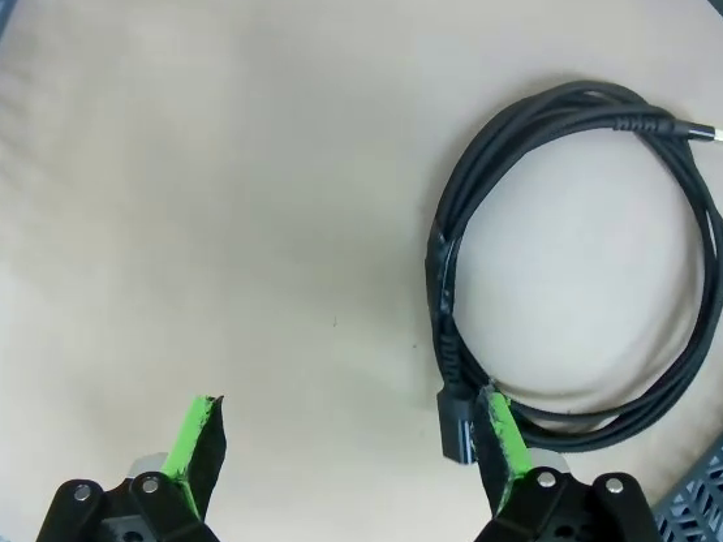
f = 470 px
<question>how far away is the spot at pixel (636, 48) from the camera in this shot
Round it.</question>
<answer>Approx. 0.16 m</answer>
<question>Quick one: depth of the spot at pixel (334, 7)? Round it.</question>
<answer>Approx. 0.17 m</answer>
<question>Could you estimate how far the spot at pixel (319, 295) is from the camera? Round it.</question>
<answer>Approx. 0.20 m</answer>
